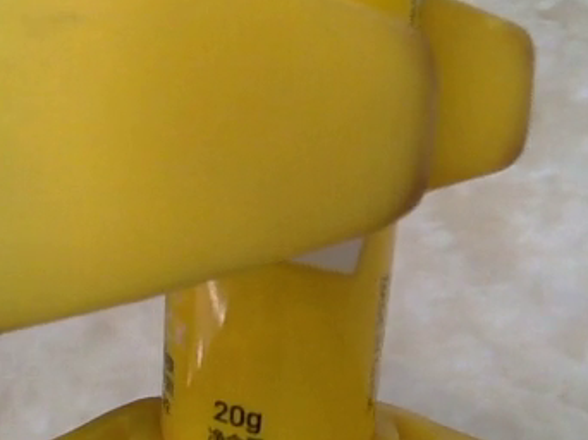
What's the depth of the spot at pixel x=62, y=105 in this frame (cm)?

4

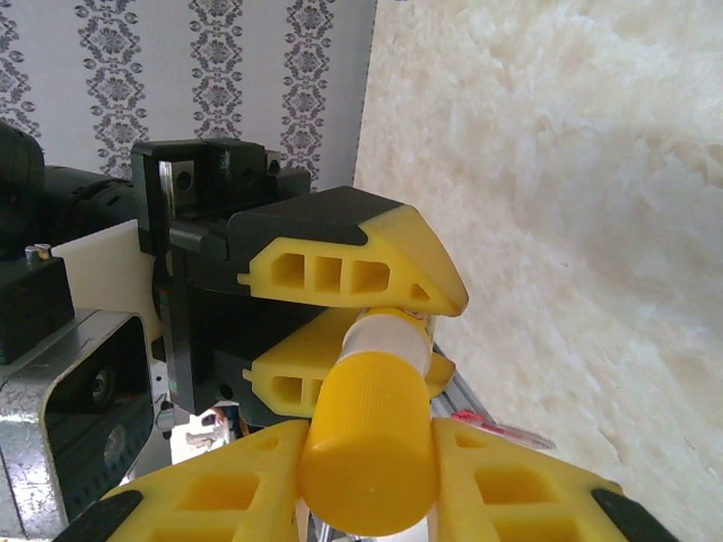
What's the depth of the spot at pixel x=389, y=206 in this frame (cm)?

14

